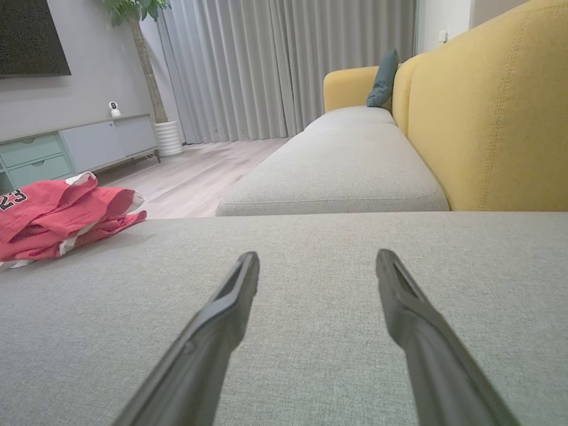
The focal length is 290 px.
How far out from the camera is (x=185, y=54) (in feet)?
12.773

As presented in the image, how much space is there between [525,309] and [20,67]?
10.447ft

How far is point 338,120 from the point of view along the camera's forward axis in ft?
5.801

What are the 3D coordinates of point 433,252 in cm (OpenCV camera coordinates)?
(16.7, 4.3, 30.7)

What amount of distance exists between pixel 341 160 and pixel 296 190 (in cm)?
20.0

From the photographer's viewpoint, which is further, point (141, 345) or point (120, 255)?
point (120, 255)

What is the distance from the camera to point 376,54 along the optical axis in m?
3.386

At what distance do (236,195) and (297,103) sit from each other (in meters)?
3.364

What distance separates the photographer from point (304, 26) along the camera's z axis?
11.393 feet

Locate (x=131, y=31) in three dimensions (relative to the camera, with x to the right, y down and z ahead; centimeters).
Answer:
(-165.0, -196.3, 342.0)

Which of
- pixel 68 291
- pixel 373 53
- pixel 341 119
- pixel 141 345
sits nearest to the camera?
pixel 141 345

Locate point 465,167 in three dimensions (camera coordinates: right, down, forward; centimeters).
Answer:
(36.7, -9.3, 56.3)

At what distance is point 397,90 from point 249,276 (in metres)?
2.102

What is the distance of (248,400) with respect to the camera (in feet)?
0.625

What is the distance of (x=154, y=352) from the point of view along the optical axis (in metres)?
0.244

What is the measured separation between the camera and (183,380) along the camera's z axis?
0.061 m

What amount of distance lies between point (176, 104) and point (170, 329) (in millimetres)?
4393

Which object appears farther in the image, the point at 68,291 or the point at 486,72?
the point at 486,72

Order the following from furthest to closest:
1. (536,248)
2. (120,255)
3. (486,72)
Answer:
(486,72) > (120,255) > (536,248)

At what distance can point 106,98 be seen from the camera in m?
3.122

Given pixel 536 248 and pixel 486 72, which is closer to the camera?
pixel 536 248

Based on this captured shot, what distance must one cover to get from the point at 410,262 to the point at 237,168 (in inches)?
95.44

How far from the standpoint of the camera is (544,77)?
0.418 m
